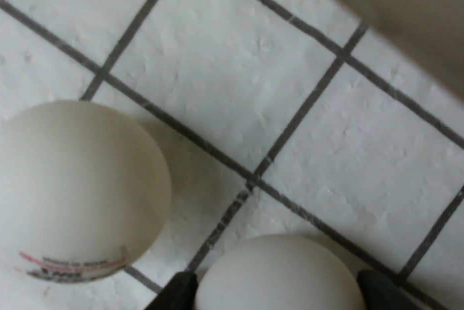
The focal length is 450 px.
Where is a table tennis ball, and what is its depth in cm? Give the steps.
Position in the image: (72, 182)
Edges: (70, 101), (70, 282)
Apparent span = 282 - 101 = 181 px
Real span ≈ 3.8 cm
Distance from the camera = focal length × real span / apparent span = 450 × 3.8 / 181 = 9.4 cm
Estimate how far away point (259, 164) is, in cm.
12.2
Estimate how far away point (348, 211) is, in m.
0.123
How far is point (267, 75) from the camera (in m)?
0.120
